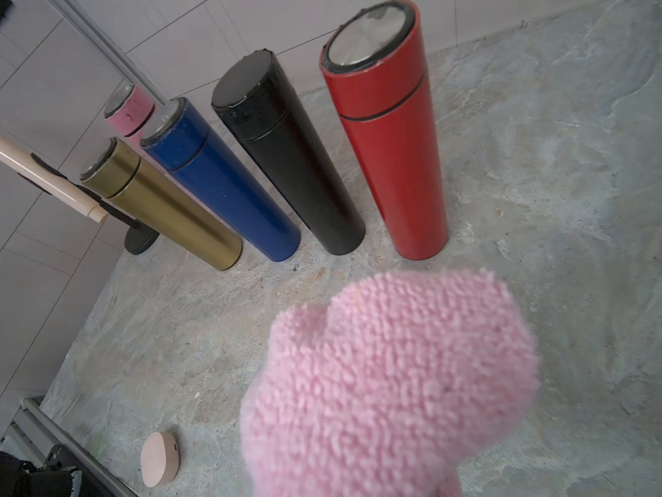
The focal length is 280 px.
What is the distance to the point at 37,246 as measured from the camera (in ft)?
1.952

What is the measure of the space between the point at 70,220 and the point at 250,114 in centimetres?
69.7

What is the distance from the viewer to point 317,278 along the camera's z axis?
15.52 inches

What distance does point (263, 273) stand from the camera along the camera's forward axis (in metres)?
0.442

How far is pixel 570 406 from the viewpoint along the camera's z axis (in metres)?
0.228

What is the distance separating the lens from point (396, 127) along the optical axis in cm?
19.4

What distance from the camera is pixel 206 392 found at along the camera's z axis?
381 mm

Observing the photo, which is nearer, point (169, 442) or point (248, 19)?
point (169, 442)

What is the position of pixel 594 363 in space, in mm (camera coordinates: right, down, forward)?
(218, 89, 234)

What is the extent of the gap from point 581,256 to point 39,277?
0.951 meters

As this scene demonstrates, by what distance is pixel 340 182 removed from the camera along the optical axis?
32.0cm

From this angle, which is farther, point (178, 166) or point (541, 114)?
point (541, 114)

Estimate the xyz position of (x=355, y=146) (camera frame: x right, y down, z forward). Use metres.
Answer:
(0.019, -0.074, 0.225)

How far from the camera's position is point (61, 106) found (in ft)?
2.067

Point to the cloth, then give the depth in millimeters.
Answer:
[387,378], 49 millimeters

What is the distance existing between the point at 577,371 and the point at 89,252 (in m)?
0.927

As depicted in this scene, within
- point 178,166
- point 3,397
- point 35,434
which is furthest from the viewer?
point 3,397

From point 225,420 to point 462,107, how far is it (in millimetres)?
525
